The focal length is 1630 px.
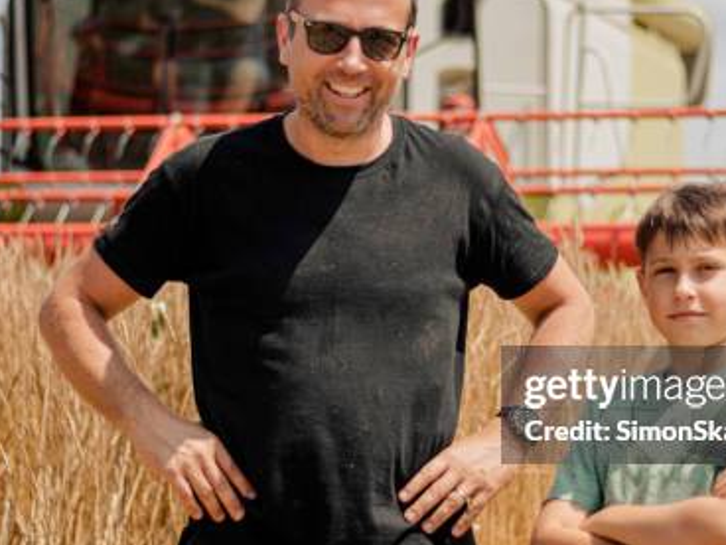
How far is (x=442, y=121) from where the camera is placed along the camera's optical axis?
22.8 ft

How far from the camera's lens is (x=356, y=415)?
2.33 meters

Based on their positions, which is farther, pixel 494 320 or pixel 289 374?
pixel 494 320

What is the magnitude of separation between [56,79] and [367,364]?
644 cm

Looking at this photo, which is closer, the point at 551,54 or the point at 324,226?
the point at 324,226

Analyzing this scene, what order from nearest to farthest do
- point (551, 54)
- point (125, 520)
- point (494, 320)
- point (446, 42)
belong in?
point (125, 520) → point (494, 320) → point (446, 42) → point (551, 54)

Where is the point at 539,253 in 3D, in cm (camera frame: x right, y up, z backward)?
(27, 3, -249)

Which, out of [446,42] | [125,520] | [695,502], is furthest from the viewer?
[446,42]

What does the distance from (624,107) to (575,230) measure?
4.67m

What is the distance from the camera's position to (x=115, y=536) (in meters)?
3.89

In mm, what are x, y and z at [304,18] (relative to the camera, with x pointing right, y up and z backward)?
(-85, 370, -2382)

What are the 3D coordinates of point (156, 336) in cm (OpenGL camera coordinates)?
(-56, -17, -442)

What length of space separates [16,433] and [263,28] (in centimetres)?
413

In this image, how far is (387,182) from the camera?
94.1 inches

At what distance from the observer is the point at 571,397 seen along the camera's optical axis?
2623mm

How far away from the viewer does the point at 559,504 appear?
2449mm

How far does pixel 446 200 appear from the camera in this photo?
95.1 inches

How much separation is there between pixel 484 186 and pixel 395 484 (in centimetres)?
46

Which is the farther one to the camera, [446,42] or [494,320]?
[446,42]

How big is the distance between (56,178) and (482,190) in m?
5.30

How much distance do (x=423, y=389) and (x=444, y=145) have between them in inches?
14.8

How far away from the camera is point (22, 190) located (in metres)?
7.56

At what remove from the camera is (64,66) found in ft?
27.6
